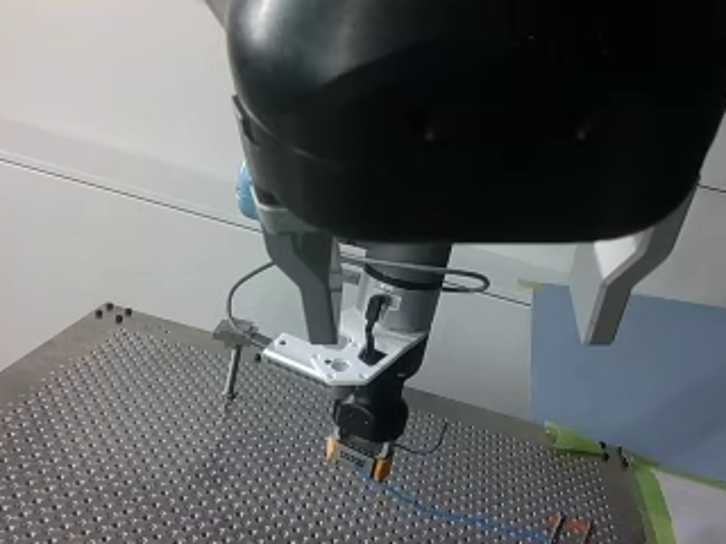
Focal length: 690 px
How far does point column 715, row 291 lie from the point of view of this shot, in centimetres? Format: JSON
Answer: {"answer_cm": 157.1}
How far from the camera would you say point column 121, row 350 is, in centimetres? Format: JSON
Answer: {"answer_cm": 96.3}
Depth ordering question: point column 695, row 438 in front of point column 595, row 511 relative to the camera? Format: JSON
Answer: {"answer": false}
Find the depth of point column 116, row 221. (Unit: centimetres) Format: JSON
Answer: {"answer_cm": 153.4}
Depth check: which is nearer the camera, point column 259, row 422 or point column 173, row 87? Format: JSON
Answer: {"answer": "point column 259, row 422"}
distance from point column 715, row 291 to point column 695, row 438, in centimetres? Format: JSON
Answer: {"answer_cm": 62.1}
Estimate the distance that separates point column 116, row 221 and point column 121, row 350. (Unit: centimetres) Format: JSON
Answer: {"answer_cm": 64.3}
